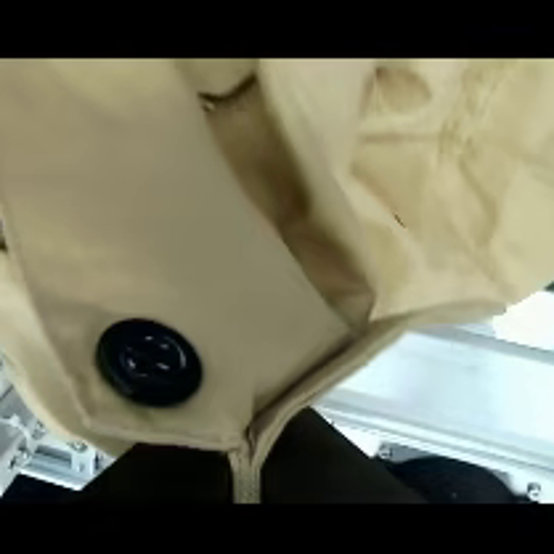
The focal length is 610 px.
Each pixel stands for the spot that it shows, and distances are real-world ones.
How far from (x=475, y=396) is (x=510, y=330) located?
0.06m

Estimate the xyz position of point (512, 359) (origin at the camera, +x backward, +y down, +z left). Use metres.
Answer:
(-0.396, 0.053, -0.151)

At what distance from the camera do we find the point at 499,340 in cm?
39.3

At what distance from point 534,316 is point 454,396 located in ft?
0.25

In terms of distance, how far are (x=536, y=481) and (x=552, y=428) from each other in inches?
1.56

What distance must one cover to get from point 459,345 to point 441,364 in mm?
19

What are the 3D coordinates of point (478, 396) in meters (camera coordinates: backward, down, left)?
(-0.414, 0.081, -0.136)

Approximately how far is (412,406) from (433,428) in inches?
0.84

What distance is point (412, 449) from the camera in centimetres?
43.5

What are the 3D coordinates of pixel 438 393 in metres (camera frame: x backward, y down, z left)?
(-0.421, 0.080, -0.111)

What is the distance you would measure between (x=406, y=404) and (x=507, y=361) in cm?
7.4

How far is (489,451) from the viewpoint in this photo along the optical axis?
424mm

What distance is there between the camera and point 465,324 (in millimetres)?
392

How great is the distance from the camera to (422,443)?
0.43 metres

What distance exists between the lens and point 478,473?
420 mm

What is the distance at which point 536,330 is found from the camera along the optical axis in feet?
1.26

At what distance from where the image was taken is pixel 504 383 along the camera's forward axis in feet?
1.33

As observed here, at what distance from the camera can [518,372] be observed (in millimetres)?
400
